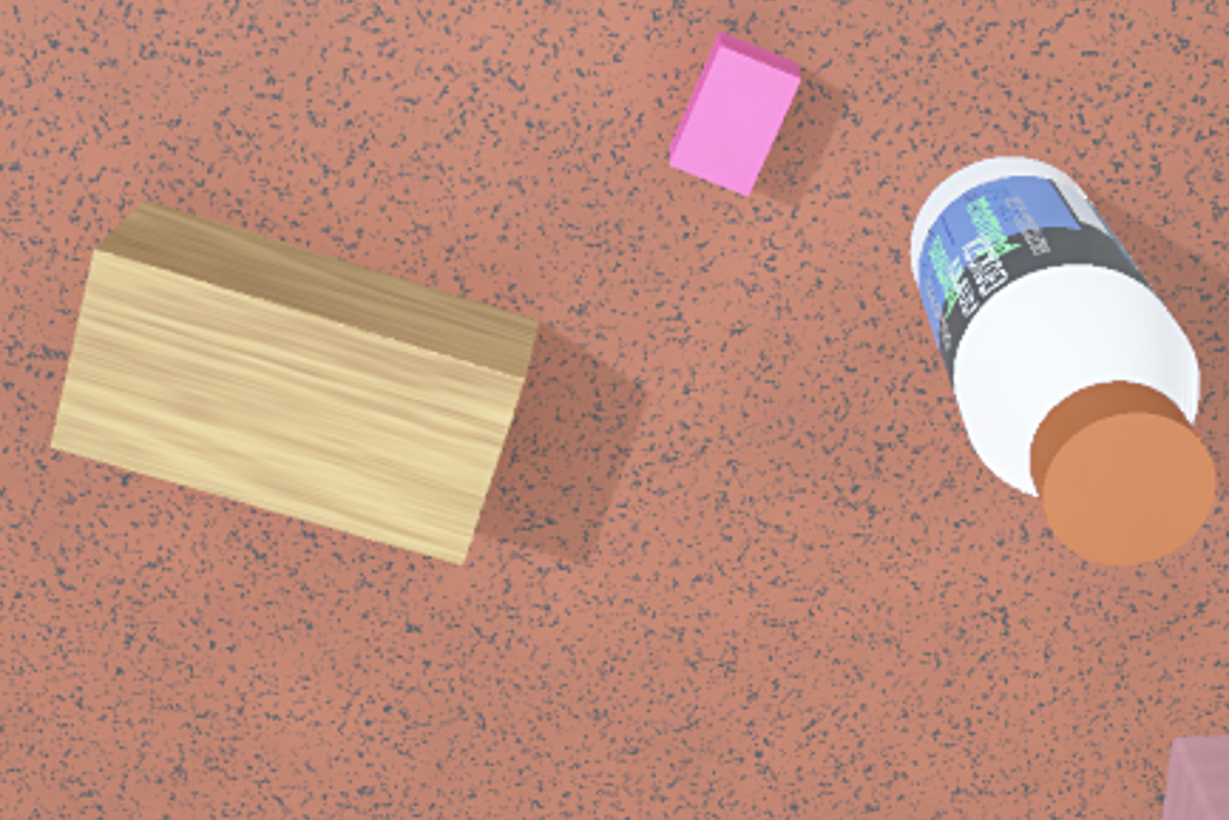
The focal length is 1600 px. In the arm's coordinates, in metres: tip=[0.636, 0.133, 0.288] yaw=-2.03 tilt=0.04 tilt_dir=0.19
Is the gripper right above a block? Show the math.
Block: at (733, 114)
Where the gripper would land: (647, 62)
Offset right in the image ≈ 0.020 m
Offset up in the image ≈ -0.009 m
Image right, in the arm's axes = (cos(yaw), sin(yaw)) = (cos(-2.03), sin(-2.03)) = (-0.443, -0.896)
Image up, in the arm's axes = (-sin(yaw), cos(yaw)) = (0.896, -0.443)
Move = offset right × image right + offset up × image up = 0.020 × (-0.443, -0.896) + (-0.009) × (0.896, -0.443) = (-0.017, -0.014) m
Goal = tip + move = (0.636, 0.133) + (-0.017, -0.014) = (0.619, 0.119) m
Distance to move = √((-0.017)² + (-0.014)²) = 0.022 m
Lined up (within 0.02 m)? 0.022 ≥ 0.02, so no
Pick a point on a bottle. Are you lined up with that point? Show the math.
Bottle: at (1062, 358)
Where the gripper would land: (647, 62)
Offset right in the image ≈ 0.079 m
Offset up in the image ≈ -0.031 m
Image right, in the arm's axes = (cos(yaw), sin(yaw)) = (cos(-2.03), sin(-2.03)) = (-0.443, -0.896)
Image up, in the arm's axes = (-sin(yaw), cos(yaw)) = (0.896, -0.443)
Move = offset right × image right + offset up × image up = 0.079 × (-0.443, -0.896) + (-0.031) × (0.896, -0.443) = (-0.063, -0.057) m
Goal = tip + move = (0.636, 0.133) + (-0.063, -0.057) = (0.573, 0.076) m
Distance to move = √((-0.063)² + (-0.057)²) = 0.085 m
Lined up (within 0.02 m)? 0.085 ≥ 0.02, so no
